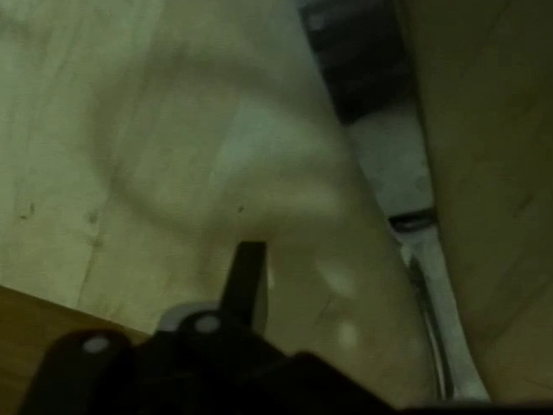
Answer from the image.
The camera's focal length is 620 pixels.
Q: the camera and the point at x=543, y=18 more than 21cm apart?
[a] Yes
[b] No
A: b
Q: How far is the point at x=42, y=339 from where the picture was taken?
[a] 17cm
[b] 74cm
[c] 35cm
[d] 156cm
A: d
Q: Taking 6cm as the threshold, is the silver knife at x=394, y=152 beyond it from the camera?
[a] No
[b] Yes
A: b
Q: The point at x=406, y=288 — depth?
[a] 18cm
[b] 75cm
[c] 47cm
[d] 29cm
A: a
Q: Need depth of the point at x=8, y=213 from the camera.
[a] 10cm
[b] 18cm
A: b
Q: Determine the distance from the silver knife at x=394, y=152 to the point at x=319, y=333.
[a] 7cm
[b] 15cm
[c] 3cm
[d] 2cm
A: a
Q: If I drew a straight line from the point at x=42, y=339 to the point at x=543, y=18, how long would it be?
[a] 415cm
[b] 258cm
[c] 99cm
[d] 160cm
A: d
